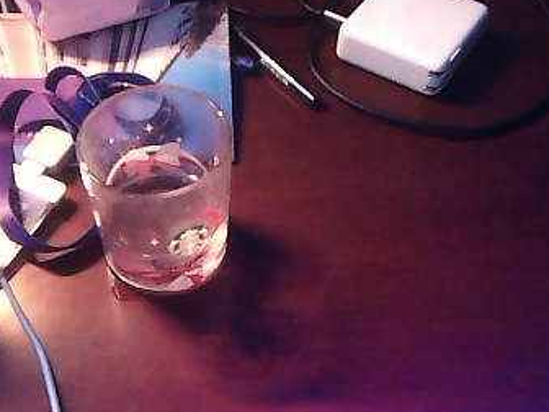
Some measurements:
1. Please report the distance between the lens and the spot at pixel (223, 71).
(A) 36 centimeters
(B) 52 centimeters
(B) 52 centimeters
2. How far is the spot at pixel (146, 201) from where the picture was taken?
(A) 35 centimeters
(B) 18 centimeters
(A) 35 centimeters
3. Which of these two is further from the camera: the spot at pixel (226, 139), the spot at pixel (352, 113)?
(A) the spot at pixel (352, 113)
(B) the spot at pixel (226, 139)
(A) the spot at pixel (352, 113)
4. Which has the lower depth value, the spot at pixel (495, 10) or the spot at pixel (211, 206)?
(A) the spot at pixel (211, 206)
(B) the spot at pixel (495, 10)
(A) the spot at pixel (211, 206)
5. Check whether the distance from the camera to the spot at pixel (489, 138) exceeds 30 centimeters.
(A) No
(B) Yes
(B) Yes
